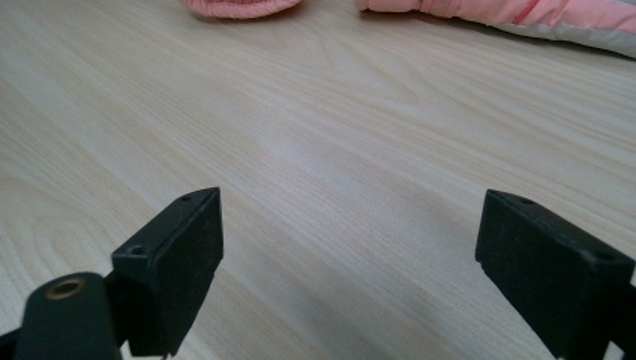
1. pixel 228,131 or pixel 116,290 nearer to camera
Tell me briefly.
Pixel 116,290 is closer to the camera.
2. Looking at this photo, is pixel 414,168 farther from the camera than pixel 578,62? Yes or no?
No.
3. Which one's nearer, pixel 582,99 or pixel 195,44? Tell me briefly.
Closer: pixel 582,99
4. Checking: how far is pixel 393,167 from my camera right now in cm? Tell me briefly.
Around 15.9 centimetres.
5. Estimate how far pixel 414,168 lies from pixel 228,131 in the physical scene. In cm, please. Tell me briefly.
Approximately 9.9 centimetres.
